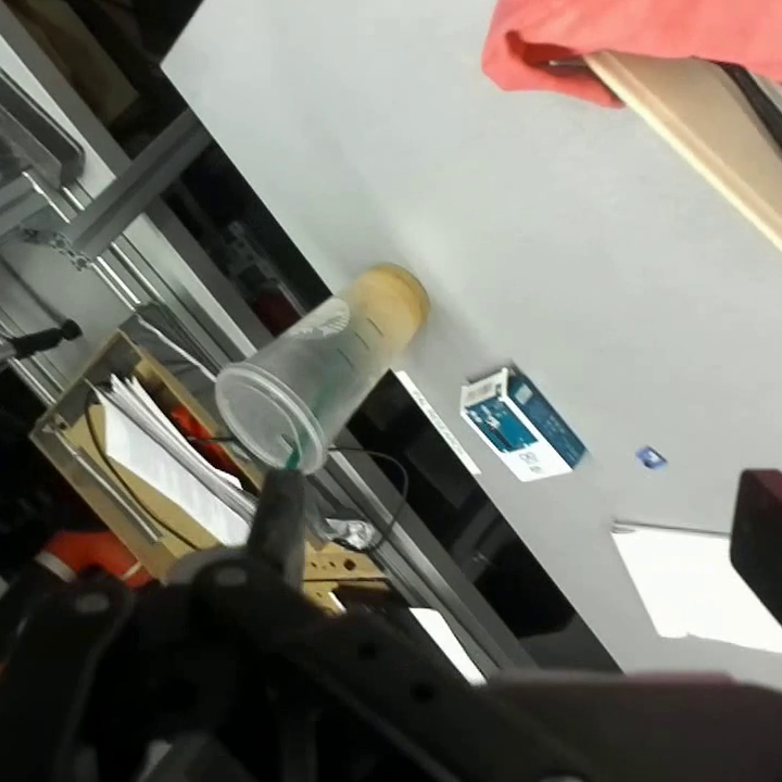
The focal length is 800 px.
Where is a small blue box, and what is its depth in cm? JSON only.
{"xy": [524, 423], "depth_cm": 66.3}
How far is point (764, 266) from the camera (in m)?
0.463
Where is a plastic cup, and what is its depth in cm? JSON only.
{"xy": [337, 358], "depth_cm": 58.8}
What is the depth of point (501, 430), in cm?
69.5
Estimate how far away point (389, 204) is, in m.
0.612
